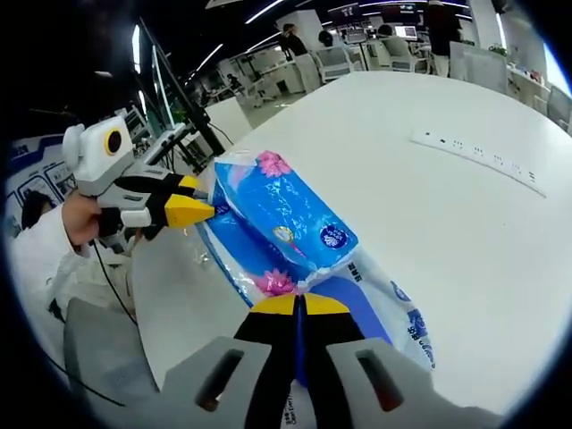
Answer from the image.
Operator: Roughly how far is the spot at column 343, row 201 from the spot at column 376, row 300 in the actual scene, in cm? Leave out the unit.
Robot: 13.4
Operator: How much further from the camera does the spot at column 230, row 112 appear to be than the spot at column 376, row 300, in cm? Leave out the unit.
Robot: 155.8
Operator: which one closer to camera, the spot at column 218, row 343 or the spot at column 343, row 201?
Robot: spot at column 218, row 343
